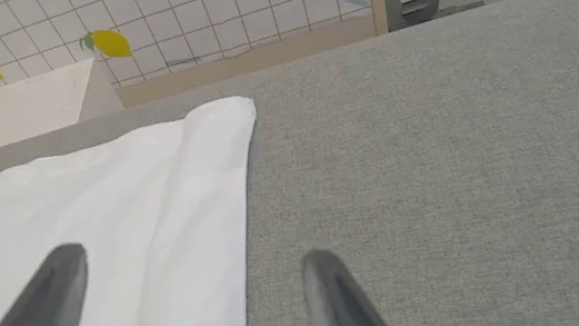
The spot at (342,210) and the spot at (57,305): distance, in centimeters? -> 21.5 cm
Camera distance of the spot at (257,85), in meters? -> 0.400 m
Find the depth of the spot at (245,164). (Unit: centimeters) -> 32.2 cm
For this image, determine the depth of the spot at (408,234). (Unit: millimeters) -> 268 mm
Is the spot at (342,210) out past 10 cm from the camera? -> yes
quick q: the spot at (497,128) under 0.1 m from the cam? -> no
